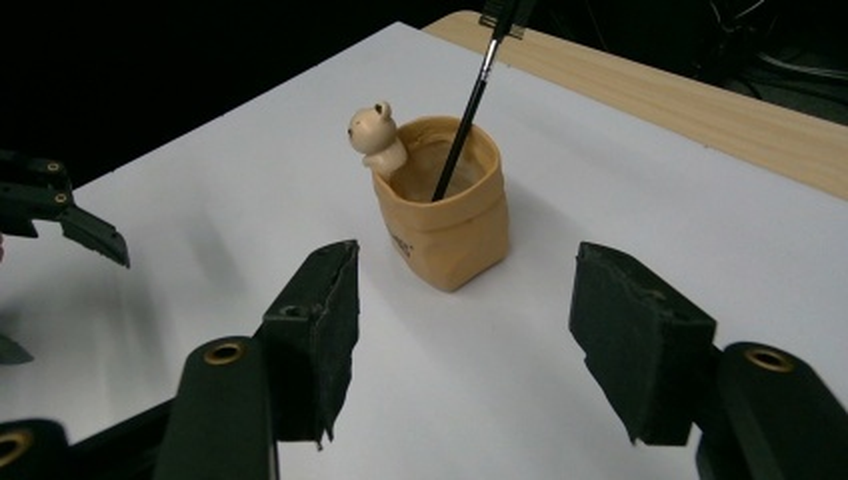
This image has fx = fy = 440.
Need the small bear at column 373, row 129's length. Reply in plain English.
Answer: Probably 1.5 inches.
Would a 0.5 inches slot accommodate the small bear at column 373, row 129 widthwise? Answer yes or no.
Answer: no
